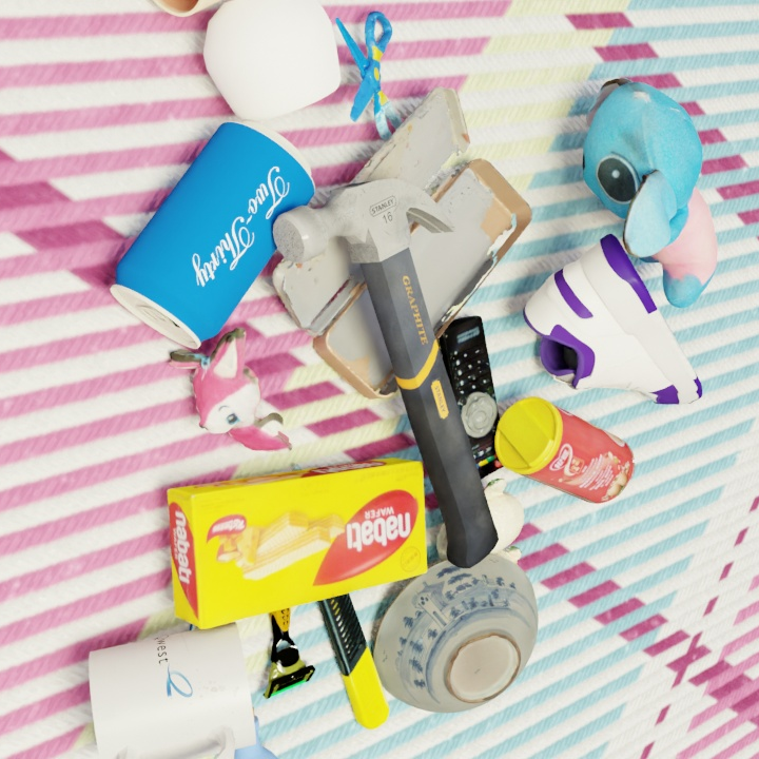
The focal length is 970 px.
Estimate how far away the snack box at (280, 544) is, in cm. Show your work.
Opposite edges: (171, 560), (424, 526)
True span ≈ 18.9 cm
Apparent span = √((424 - 171)² + (560 - 526)²) = 255 px
Distance from the camera = focal length · true span / apparent span = 970 · 18.9 / 255 = 71.9 cm
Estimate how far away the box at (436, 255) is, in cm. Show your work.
Opposite edges: (459, 99), (287, 312)
True span ≈ 21.3 cm
Apparent span = √((459 - 287)² + (312 - 99)²) = 274 px
Distance from the camera = focal length · true span / apparent span = 970 · 21.3 / 274 = 75.4 cm
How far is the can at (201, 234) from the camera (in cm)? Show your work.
Opposite edges: (282, 137), (149, 327)
True span ≈ 15.8 cm
Apparent span = √((282 - 149)² + (327 - 137)²) = 232 px
Distance from the camera = focal length · true span / apparent span = 970 · 15.8 / 232 = 66.1 cm
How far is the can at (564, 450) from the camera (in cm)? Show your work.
Opposite edges: (498, 420), (627, 484)
True span ≈ 12.6 cm
Apparent span = √((627 - 498)² + (484 - 420)²) = 144 px
Distance from the camera = focal length · true span / apparent span = 970 · 12.6 / 144 = 84.9 cm
